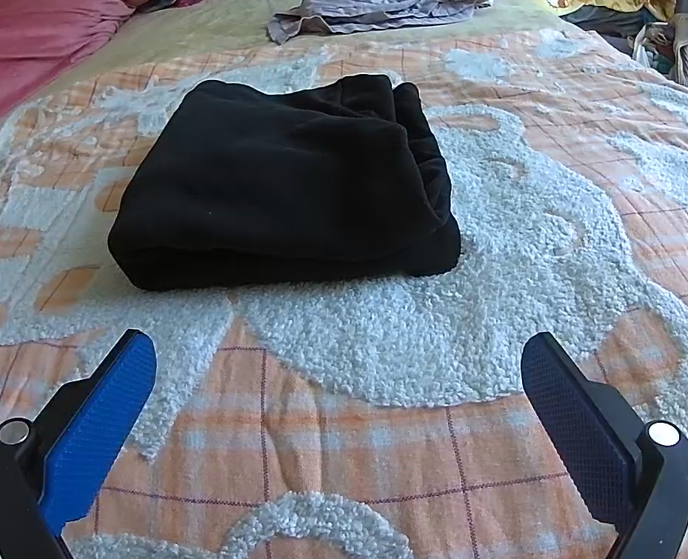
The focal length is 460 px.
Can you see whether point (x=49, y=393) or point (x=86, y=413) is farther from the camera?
point (x=49, y=393)
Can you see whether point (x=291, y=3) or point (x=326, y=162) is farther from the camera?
point (x=291, y=3)
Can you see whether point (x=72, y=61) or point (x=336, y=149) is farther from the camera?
point (x=72, y=61)
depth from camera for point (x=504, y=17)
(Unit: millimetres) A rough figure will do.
775 millimetres
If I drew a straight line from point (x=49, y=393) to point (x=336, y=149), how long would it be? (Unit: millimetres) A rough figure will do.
215 millimetres
